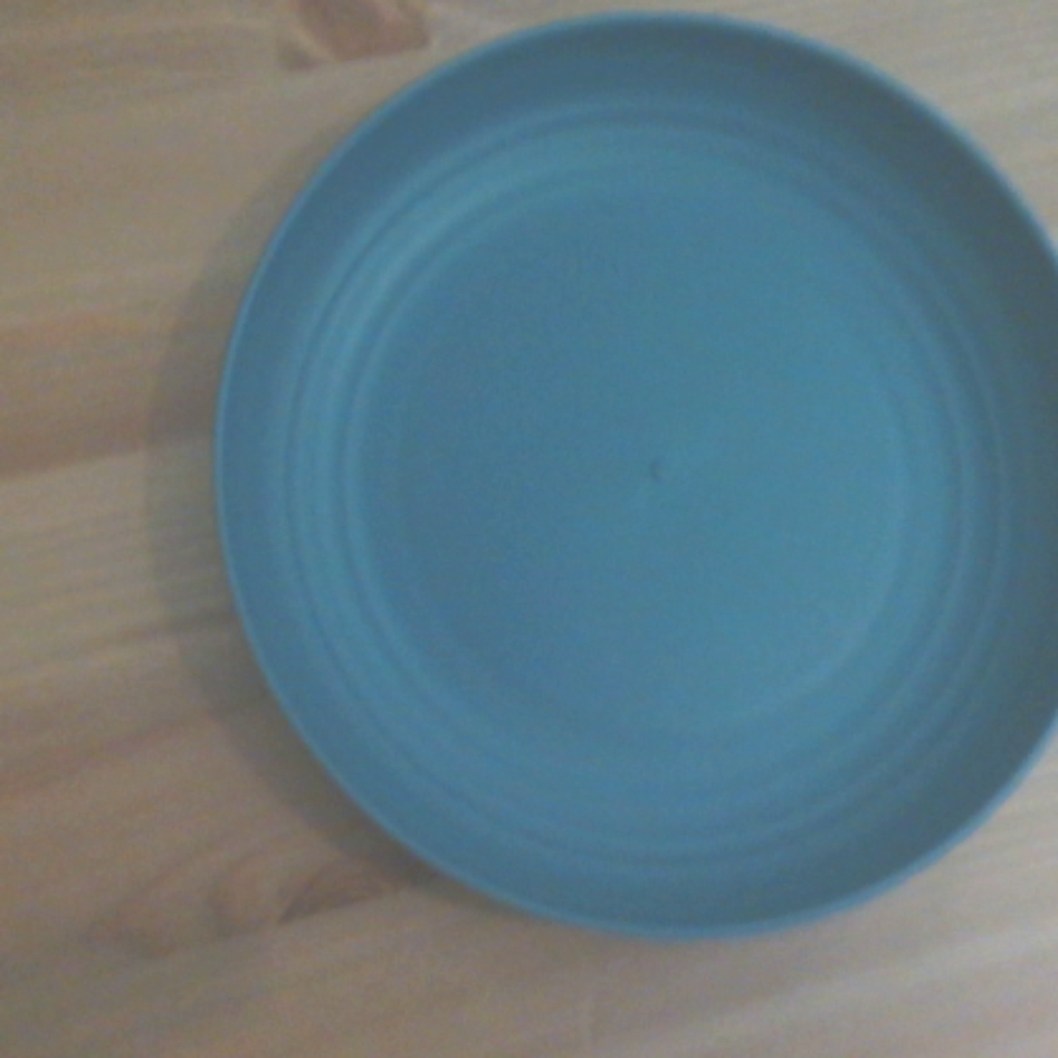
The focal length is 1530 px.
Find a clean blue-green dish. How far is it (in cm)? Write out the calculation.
Pixel: (672, 439)
Opposite edges: (668, 16), (668, 935)
Size in pixels = 935 - 16 = 919 px
Actual size ≈ 20.2 cm
Depth = focal length · actual size / size in pixels = 1530 · 20.2 / 919 = 33.6 cm
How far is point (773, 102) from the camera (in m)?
0.360
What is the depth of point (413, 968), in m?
0.320
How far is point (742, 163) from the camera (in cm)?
36.2
